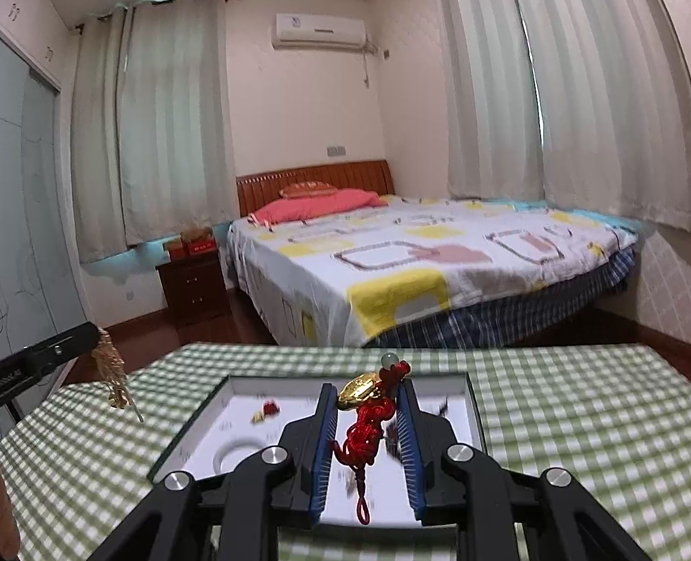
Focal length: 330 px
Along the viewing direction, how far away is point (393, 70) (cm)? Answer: About 251.6 centimetres
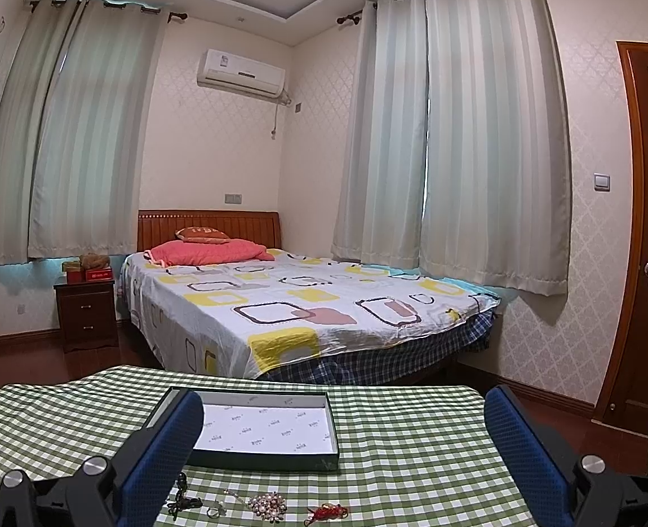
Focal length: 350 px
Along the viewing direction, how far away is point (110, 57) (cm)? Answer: About 203.5 centimetres
